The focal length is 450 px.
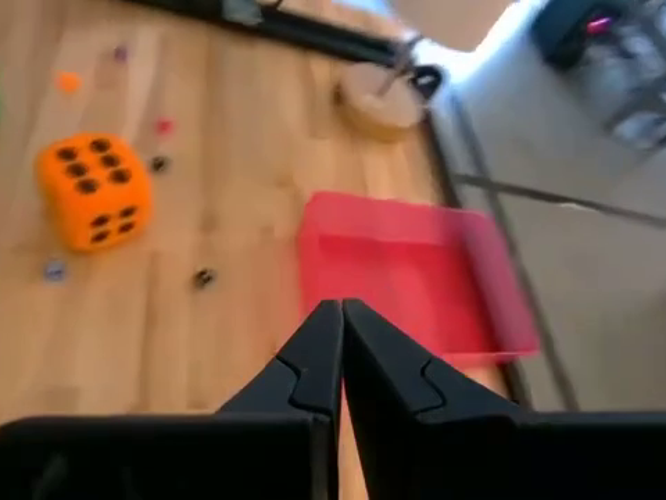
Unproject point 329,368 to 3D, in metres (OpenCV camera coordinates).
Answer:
(-0.001, 0.019, 0.072)

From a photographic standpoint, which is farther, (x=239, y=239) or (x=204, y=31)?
(x=204, y=31)

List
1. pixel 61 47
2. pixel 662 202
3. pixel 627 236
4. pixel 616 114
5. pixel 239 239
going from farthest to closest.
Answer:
pixel 616 114 > pixel 662 202 > pixel 627 236 > pixel 61 47 > pixel 239 239

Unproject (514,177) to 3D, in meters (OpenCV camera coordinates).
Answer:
(0.933, -0.377, 2.404)

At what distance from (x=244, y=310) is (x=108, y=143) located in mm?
205

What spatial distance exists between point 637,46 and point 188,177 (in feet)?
11.734

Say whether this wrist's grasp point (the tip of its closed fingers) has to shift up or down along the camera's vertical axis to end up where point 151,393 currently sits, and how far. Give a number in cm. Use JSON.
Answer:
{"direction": "down", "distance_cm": 10.6}

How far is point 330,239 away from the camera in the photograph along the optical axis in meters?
0.556

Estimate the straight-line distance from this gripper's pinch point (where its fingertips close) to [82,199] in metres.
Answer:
0.341

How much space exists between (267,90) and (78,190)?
1.147ft

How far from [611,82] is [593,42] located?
303 mm

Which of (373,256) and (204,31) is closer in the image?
(373,256)

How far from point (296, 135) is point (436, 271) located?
0.865ft

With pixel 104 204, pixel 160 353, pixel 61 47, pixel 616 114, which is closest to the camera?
pixel 104 204

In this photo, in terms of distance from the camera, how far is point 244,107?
61.6 cm

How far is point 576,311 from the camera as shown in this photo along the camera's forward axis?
2.021 meters

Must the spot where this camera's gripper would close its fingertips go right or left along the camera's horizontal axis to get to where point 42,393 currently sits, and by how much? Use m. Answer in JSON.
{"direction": "left", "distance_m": 0.238}

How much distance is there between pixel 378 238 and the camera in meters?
0.574

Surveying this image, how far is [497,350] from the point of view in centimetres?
55.0

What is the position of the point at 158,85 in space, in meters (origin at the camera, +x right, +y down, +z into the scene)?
(-0.225, -0.212, 0.573)

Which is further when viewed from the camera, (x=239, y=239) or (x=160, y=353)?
(x=239, y=239)

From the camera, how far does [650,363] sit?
203.9 centimetres

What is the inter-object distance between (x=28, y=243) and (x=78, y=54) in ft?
0.910

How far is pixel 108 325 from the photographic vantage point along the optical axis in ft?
1.308

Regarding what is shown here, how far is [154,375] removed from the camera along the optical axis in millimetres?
394

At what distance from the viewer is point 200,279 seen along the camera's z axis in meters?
0.451

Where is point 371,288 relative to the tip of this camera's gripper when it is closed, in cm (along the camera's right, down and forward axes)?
(4.0, 2.7, 43.2)
